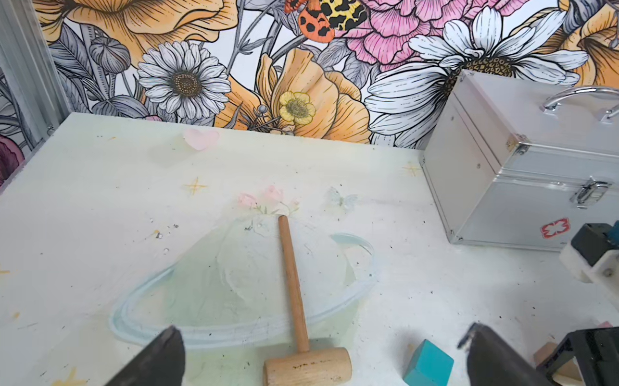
Query: Using depth, how far is the spot at pixel (x=37, y=72) from the spot at pixel (x=114, y=142)? (in centimeters) Just the number.
Result: 12.6
Query: What's the depth to the spot at pixel (x=392, y=283)? (in centimeters) Just the number.
Result: 37.8
Query: What margin of depth does the spot at pixel (x=209, y=18) have over the spot at pixel (x=519, y=347)? (in centimeters) Just the number.
Result: 7.5
Query: The spot at pixel (x=230, y=130) — depth? (in centimeters) Just the number.
Result: 51.7
Query: How far is it from the spot at pixel (x=230, y=130) over to the spot at pixel (x=271, y=177)? (in centimeters) Just the number.
Result: 11.4
Query: How far into the scene is the spot at pixel (x=37, y=72), counting from the camera? (in centimeters) Just the number.
Result: 44.2
Query: The spot at pixel (x=271, y=177) is how far from the camera? (in centimeters) Just the number.
Result: 46.3
